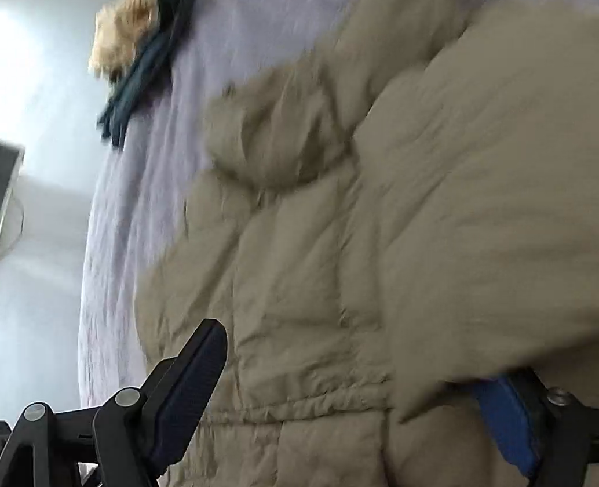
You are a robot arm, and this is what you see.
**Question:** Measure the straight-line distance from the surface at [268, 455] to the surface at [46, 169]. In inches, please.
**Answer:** 63.5 inches

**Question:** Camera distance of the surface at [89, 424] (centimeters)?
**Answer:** 6.9 centimeters

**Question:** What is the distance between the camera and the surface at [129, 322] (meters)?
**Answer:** 0.469 meters

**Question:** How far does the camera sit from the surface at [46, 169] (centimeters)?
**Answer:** 127.4 centimeters

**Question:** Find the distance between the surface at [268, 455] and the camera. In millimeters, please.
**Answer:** 202 millimeters

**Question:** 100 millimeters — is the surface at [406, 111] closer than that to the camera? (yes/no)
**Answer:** No

